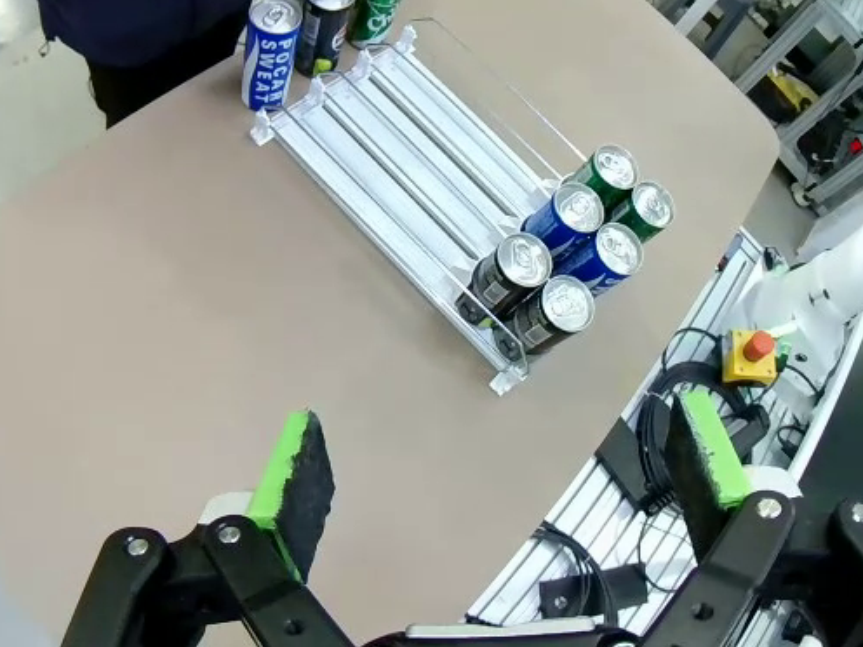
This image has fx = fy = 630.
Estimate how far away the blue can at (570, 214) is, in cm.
59.3
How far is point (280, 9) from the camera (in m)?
0.569
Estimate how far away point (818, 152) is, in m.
2.263
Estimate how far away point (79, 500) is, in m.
0.447
